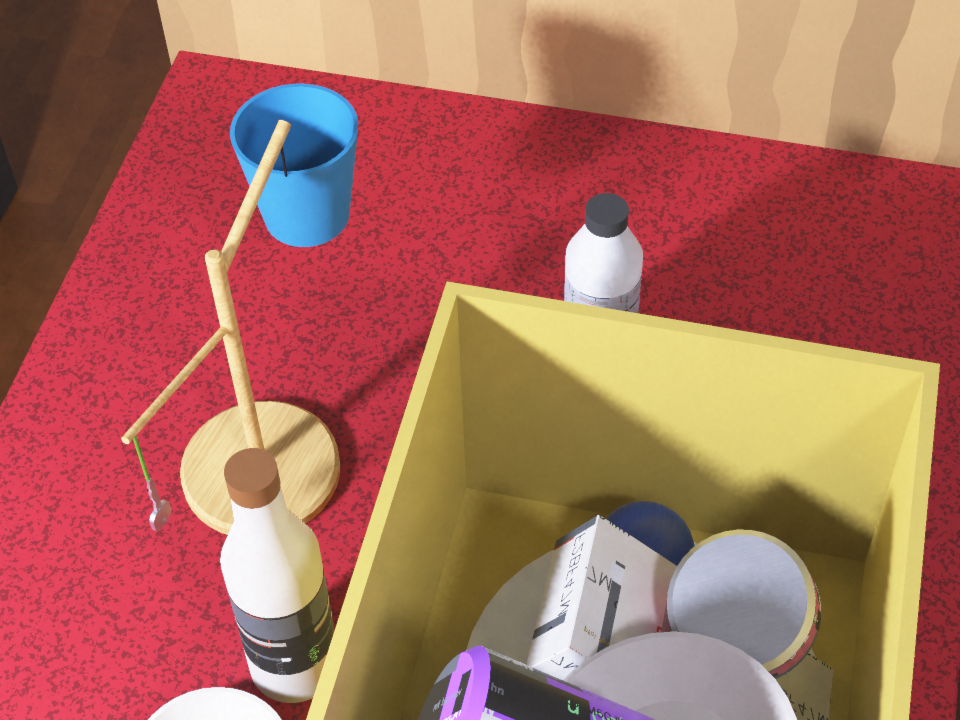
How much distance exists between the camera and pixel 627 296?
3.952ft

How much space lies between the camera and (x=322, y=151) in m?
1.178

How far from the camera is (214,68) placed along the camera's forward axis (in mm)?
1486

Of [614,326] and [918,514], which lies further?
[614,326]

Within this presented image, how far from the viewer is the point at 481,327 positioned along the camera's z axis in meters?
1.059

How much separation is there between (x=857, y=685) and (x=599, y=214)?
35.6 cm

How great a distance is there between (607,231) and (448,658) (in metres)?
0.309

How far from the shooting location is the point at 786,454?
3.575 ft

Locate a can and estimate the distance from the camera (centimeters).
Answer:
[747,597], 96.1 centimeters

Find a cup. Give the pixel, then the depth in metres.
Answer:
(307, 145), 1.177 metres

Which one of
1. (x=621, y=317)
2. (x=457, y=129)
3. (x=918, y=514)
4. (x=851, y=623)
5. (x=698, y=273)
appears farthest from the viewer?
(x=457, y=129)

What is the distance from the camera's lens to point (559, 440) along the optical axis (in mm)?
1137

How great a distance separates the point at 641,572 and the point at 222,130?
2.058 feet

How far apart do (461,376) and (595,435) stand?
99 mm

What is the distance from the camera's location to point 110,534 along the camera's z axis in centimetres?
119.6

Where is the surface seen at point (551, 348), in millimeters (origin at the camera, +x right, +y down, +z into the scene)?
(45, -7, 1059)

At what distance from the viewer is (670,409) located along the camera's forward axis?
1.081 metres

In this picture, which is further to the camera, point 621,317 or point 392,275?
point 392,275

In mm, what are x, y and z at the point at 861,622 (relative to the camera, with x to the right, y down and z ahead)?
(251, 173, 1115)
